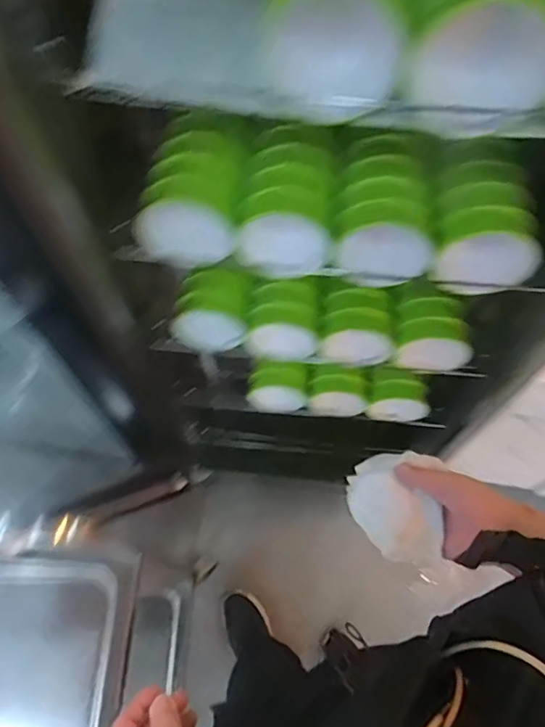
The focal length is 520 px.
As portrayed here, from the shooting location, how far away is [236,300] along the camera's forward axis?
792 millimetres

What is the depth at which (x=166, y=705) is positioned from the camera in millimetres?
453

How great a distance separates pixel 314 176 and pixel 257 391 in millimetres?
509

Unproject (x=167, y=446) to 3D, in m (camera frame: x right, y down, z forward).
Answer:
(-0.247, 0.195, 1.228)

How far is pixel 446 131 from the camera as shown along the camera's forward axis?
427 mm

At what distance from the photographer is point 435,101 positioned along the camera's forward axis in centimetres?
50.7

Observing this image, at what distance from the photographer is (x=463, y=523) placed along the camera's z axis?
1.793 feet

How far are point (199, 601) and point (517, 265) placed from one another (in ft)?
3.77

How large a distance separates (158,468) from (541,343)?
87.5 cm

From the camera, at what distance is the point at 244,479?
56.30 inches

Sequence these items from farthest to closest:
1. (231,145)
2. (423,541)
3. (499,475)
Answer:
(499,475) → (231,145) → (423,541)

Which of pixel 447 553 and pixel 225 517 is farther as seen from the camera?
pixel 225 517

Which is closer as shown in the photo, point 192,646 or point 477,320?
point 477,320

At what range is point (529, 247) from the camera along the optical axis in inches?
21.90

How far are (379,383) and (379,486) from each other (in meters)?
0.43

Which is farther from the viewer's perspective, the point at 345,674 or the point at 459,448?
the point at 459,448

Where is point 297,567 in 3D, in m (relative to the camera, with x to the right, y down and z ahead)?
(0.067, 0.547, 1.397)

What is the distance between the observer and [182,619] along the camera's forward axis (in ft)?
4.04

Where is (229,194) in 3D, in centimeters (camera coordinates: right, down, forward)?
(-5.2, -20.3, 62.6)

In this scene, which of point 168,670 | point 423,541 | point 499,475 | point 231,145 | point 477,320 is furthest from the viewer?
point 499,475

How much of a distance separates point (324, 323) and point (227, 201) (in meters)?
0.24

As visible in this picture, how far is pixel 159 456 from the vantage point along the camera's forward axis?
4.065ft

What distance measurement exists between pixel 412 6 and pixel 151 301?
763 millimetres
